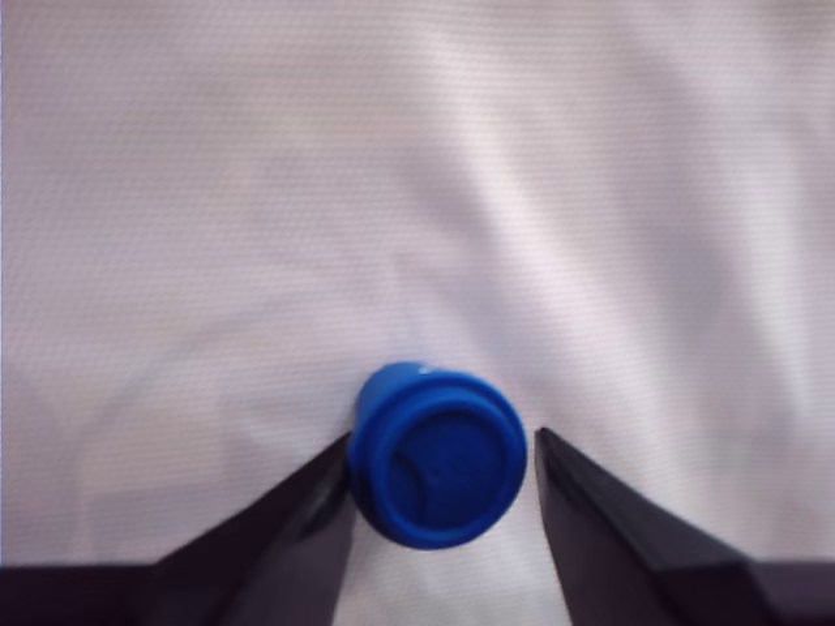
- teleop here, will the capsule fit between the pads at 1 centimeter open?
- No
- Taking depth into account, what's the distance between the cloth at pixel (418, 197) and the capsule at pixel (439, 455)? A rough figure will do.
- About 7 centimeters, straight-line.
